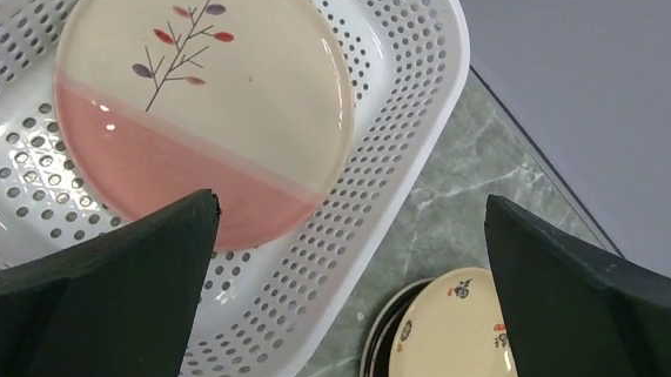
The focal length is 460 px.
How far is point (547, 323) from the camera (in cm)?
9.7
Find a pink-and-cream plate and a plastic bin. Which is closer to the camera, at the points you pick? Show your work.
Pink-and-cream plate: at (201, 93), depth: about 31.4 cm
Plastic bin: at (396, 5), depth: about 40.1 cm
Compare the depths: 31.4 < 40.1
Answer: pink-and-cream plate
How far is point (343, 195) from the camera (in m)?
0.355
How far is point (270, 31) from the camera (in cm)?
34.9
